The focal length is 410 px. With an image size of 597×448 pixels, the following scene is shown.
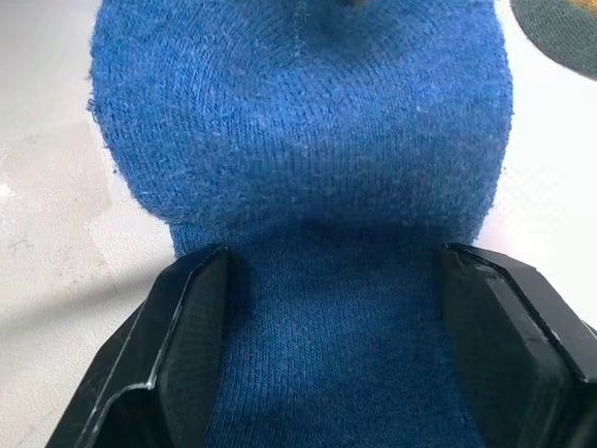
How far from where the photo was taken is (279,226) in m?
0.092

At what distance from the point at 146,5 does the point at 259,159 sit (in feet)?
0.124

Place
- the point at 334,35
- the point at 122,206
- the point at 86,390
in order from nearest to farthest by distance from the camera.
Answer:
the point at 86,390
the point at 334,35
the point at 122,206

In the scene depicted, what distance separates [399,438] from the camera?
0.287 feet

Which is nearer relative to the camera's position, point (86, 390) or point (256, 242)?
point (86, 390)

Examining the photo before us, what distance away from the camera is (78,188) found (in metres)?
0.112

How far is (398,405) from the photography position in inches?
3.55

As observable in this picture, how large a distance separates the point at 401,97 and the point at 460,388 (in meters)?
0.059

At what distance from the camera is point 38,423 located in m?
0.088

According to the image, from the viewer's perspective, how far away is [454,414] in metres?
0.088

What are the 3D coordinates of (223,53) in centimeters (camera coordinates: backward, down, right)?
(-8.1, -3.4, -1.5)

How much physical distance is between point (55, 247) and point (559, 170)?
0.152 meters

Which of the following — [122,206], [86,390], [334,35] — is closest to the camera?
[86,390]

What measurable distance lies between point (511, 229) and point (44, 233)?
0.127 metres

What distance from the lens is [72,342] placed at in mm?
95

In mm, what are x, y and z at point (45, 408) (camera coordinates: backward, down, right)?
(-89, 41, -56)

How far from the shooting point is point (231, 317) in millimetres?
98

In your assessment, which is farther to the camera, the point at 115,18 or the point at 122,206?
the point at 122,206

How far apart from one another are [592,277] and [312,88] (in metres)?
0.096

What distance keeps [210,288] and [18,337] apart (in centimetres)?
5.1

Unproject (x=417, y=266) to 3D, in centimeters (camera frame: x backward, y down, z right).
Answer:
(-9.8, 1.0, 2.8)

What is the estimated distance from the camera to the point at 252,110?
0.262ft
